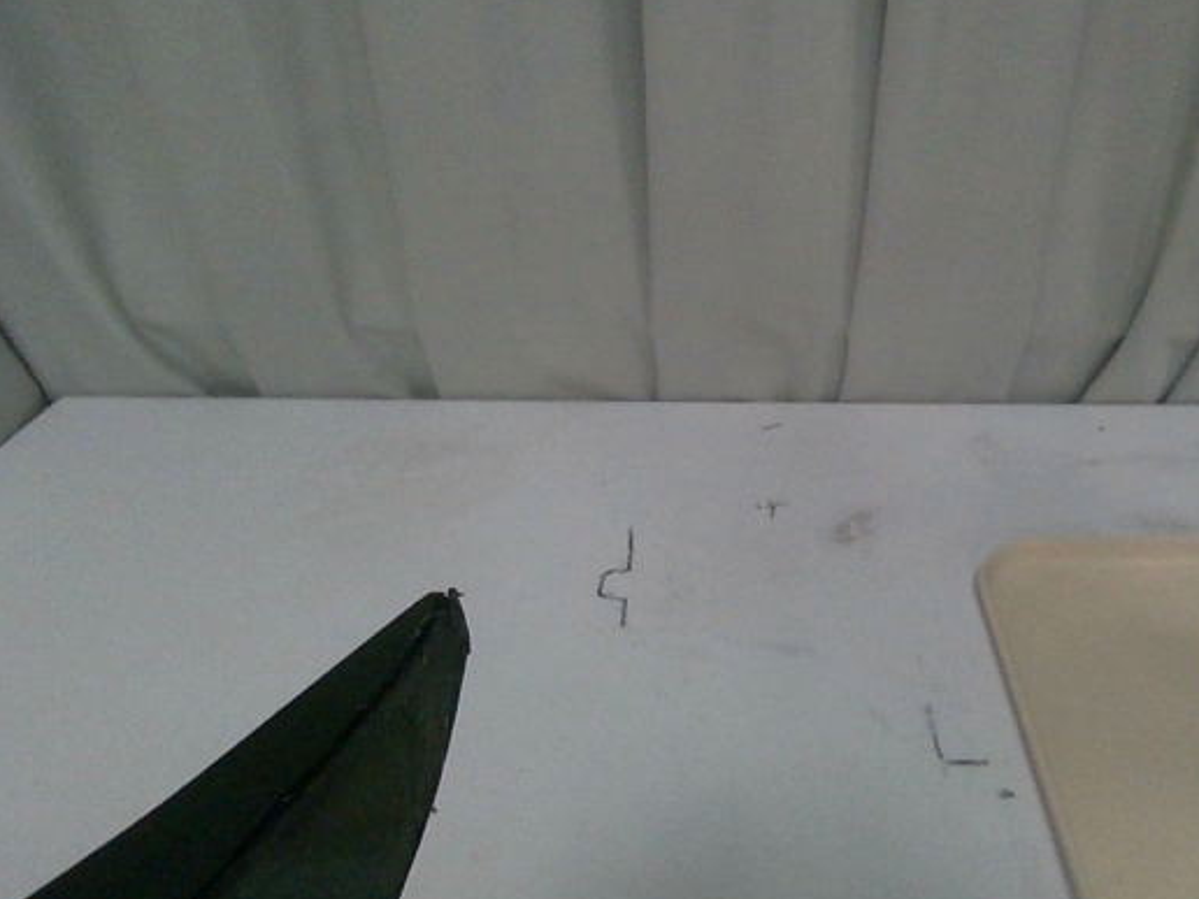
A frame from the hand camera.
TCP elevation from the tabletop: 25 cm.
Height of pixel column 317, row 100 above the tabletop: 20 cm.
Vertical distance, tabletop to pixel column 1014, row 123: 19 cm.
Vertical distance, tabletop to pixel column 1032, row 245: 12 cm.
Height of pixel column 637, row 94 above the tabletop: 21 cm.
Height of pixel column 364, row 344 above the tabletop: 5 cm.
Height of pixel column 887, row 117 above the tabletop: 20 cm.
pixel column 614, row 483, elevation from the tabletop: 0 cm.
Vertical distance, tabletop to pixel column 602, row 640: 0 cm.
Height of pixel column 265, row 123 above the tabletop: 19 cm.
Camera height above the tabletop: 32 cm.
